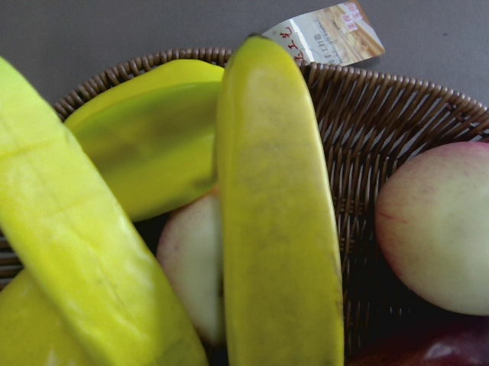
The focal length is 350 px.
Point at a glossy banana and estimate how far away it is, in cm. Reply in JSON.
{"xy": [147, 131], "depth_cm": 14.8}
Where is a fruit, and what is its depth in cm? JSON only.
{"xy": [432, 206], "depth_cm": 15.9}
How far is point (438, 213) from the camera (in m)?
0.16
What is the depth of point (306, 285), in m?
0.09
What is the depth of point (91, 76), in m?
0.22
